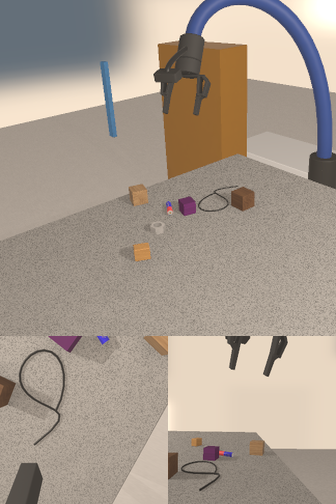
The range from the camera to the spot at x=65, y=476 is 15 in.
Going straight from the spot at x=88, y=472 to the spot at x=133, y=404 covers 6 in.
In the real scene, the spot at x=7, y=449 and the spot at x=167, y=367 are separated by 13 in, point to point.
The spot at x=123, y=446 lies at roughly 14 in from the camera.
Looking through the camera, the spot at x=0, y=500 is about 16 in away.
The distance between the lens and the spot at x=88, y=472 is 15 in.
